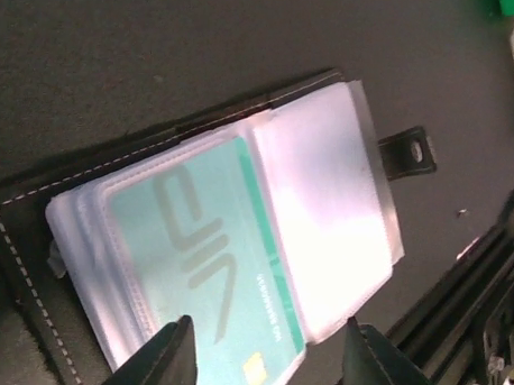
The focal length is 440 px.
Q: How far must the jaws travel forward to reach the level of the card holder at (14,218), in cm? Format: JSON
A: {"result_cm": 2.1}
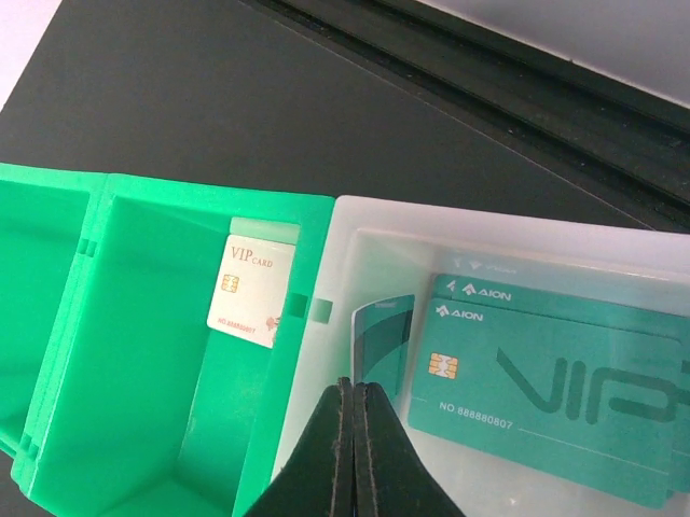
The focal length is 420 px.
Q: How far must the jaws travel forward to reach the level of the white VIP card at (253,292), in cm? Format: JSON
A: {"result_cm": 12.4}
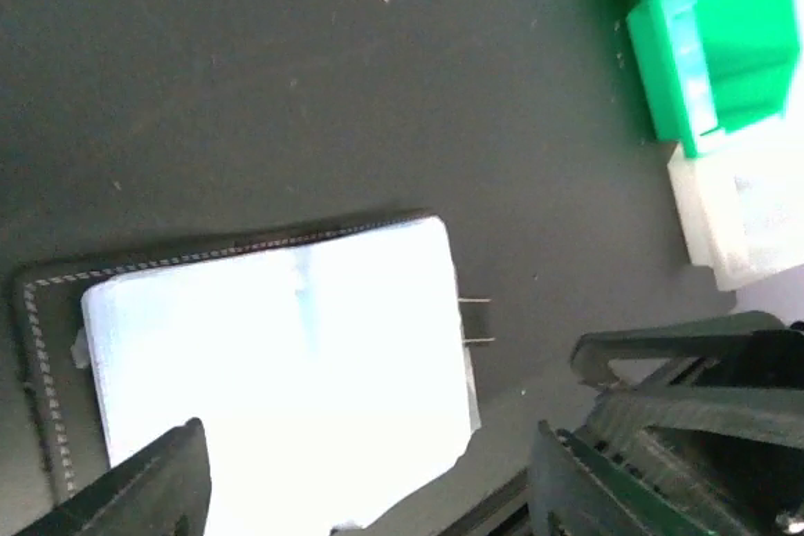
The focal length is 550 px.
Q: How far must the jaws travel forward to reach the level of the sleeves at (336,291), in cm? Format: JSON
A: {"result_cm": 8.7}
